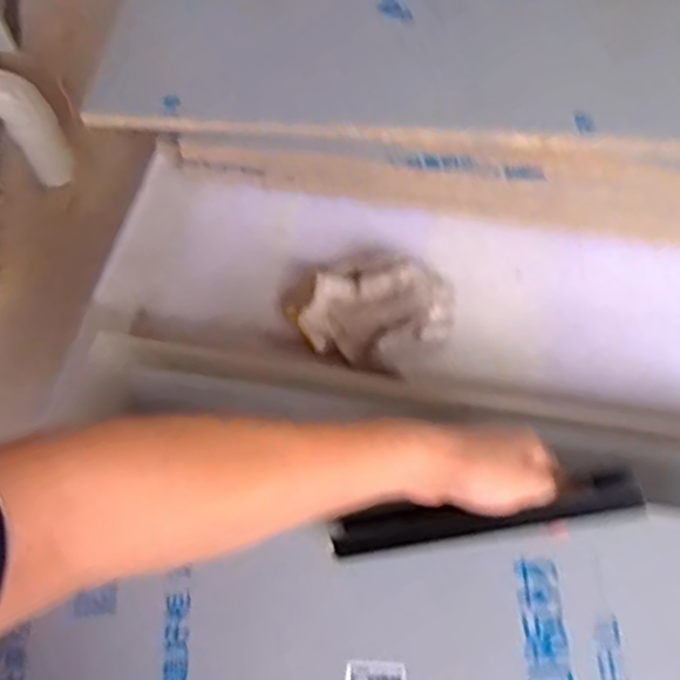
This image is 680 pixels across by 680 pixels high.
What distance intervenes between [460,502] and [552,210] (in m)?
0.449

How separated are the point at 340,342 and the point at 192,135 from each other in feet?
0.953

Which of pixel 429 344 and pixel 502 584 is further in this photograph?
pixel 429 344

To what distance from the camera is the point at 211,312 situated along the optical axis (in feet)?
3.011

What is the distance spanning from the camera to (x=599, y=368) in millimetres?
771

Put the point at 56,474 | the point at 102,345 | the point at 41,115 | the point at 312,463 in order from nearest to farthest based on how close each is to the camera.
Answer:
the point at 56,474
the point at 312,463
the point at 102,345
the point at 41,115

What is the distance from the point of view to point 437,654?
1.759 ft

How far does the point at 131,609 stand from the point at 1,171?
61.82 inches

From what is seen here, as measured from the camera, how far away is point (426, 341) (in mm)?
785

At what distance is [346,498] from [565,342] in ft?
1.328

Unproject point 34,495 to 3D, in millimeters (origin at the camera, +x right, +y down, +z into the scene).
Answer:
(-140, 71, 356)

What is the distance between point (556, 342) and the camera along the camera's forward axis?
792mm

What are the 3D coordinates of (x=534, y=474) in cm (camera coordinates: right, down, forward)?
(12.3, 8.5, 49.4)

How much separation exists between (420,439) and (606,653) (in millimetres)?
192

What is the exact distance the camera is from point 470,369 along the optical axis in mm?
793

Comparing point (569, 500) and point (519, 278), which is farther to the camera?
point (519, 278)

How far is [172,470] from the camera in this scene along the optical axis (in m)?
0.392

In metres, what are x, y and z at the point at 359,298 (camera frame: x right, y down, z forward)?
(0.020, -0.042, 0.790)

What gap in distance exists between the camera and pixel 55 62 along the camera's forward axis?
2.207 m

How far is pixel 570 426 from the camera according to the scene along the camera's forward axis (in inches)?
27.10

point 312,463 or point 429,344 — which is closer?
point 312,463

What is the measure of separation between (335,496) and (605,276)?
0.479 m

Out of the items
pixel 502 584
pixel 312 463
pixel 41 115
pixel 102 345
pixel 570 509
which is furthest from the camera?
pixel 41 115
